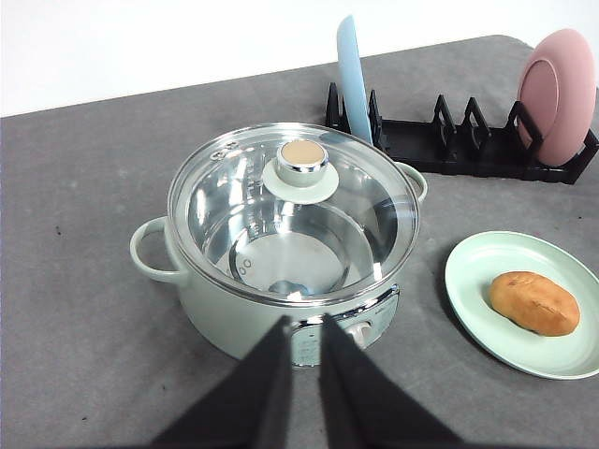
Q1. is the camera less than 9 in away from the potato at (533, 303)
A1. no

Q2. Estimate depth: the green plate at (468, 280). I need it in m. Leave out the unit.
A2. 0.544

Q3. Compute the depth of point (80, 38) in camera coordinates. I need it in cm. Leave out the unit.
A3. 66.4

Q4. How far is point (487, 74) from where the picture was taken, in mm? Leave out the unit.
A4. 951

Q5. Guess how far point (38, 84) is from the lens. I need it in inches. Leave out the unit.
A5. 26.9

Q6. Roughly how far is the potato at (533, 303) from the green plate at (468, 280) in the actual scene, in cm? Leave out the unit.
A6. 8.8

